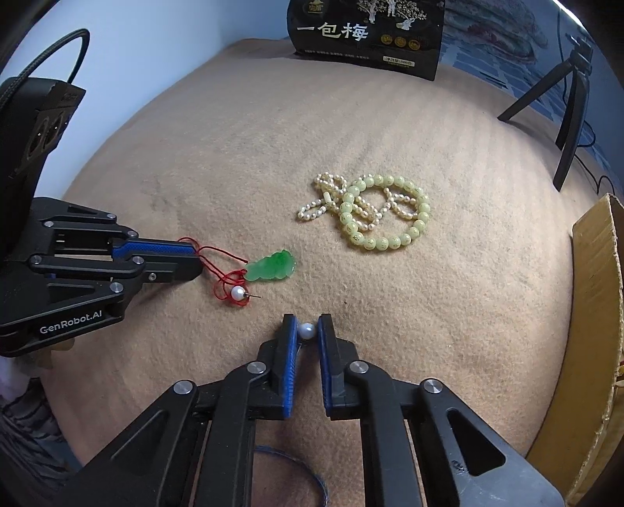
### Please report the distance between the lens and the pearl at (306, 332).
11.7cm

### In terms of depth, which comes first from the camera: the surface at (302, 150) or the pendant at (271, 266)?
The pendant at (271, 266)

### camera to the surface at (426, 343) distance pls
11.1cm

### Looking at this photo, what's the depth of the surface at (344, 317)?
12.4cm

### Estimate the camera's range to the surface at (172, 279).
12.8cm

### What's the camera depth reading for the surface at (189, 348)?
12.6cm

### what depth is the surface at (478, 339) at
10.6cm

